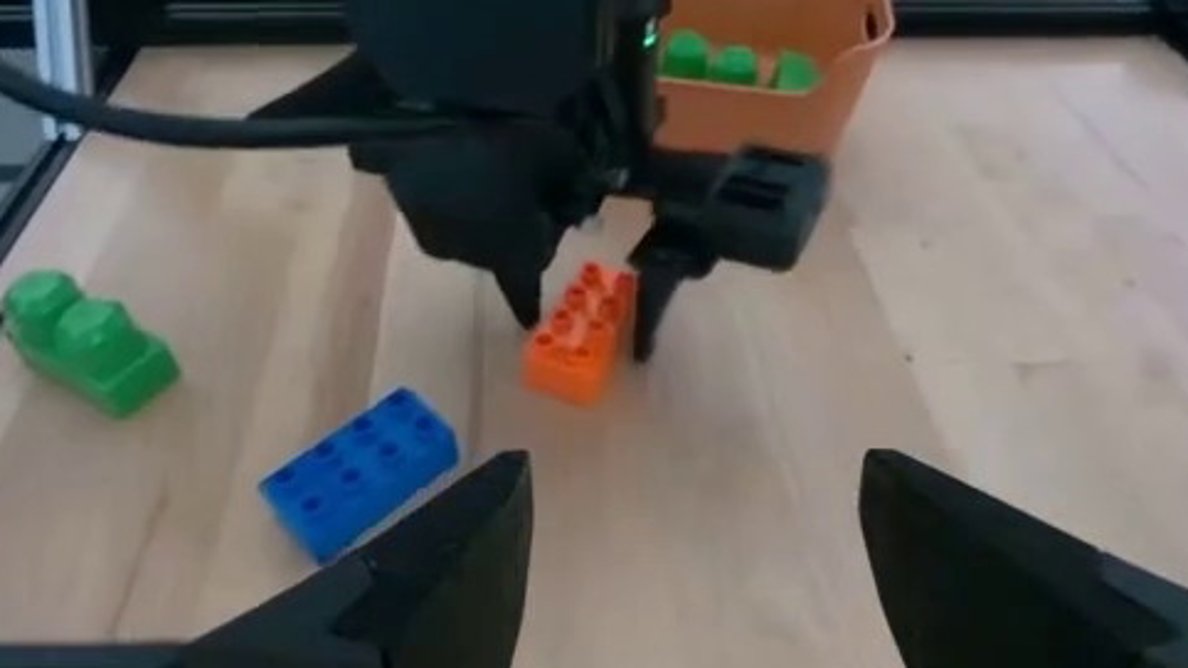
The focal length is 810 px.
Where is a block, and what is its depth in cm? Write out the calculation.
Position in the image: (582, 336)
Opposite edges: (552, 394), (616, 266)
Size in pixels = sqrt((616 - 552)^2 + (394 - 266)^2) = 143 px
Actual size ≈ 6.3 cm
Depth = focal length * actual size / size in pixels = 810 * 6.3 / 143 = 35.7 cm
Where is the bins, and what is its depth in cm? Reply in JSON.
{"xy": [785, 8], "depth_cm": 51.0}
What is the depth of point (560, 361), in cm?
32.2
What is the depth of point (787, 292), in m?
0.384
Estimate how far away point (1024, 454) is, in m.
0.322
